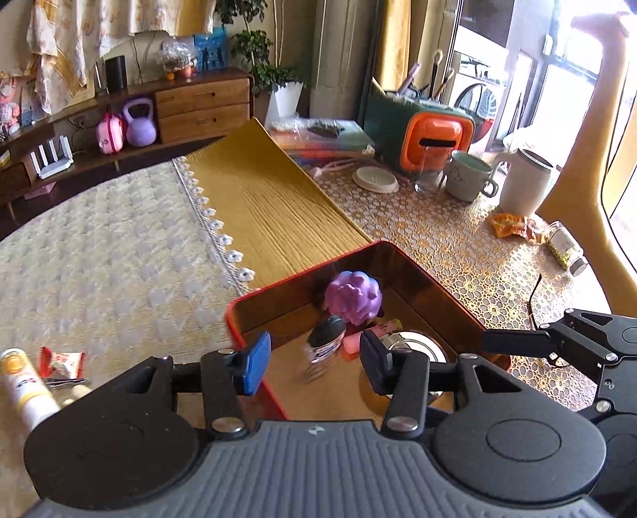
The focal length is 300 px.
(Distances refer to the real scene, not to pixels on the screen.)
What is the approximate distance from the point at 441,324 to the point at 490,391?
0.731ft

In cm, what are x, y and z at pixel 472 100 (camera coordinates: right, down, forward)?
(104.7, -109.9, 156.5)

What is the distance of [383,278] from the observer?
0.326 metres

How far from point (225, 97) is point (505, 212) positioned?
1414 millimetres

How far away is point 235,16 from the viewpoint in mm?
1145

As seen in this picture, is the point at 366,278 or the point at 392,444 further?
the point at 366,278

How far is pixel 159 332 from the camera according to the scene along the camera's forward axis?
268 mm

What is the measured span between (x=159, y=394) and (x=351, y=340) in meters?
0.213

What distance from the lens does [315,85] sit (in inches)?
60.40

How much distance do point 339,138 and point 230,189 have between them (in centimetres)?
23.0

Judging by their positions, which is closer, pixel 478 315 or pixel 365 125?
pixel 478 315

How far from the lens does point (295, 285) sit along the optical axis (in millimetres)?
261

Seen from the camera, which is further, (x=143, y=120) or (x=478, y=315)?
(x=143, y=120)

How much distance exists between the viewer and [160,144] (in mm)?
1331

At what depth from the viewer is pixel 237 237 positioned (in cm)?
37.9

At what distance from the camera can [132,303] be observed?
288 millimetres

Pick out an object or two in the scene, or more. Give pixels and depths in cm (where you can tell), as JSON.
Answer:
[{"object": "round silver tin", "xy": [414, 345]}, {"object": "mug", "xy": [468, 175], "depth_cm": 47.0}, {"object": "purple knobbly toy", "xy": [352, 297], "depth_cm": 25.6}, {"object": "orange-and-green case", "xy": [436, 142], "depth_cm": 50.0}, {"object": "red-rimmed box", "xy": [311, 271], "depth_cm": 26.1}, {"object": "lace-patterned table", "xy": [458, 239]}]

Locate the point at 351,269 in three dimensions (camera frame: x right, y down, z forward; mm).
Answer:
(36, 4, 298)
